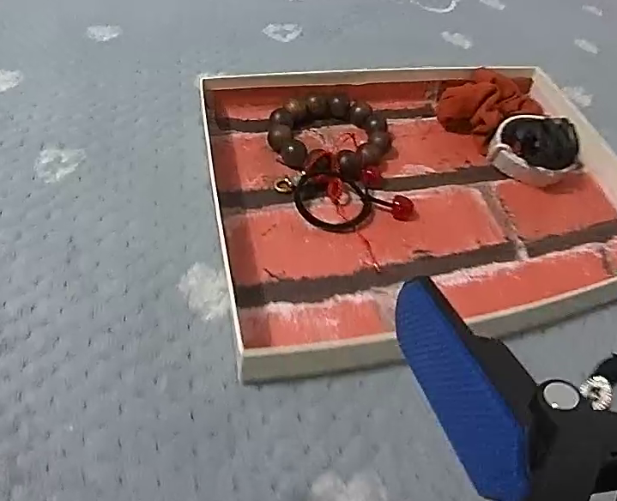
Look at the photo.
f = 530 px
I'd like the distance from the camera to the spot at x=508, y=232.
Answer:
~0.368 metres
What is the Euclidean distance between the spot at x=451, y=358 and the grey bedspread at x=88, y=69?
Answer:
~0.449 metres
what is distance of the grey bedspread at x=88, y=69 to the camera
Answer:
~0.440 metres
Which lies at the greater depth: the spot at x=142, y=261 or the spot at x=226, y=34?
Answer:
The spot at x=226, y=34
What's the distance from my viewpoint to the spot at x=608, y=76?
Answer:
~0.551 metres
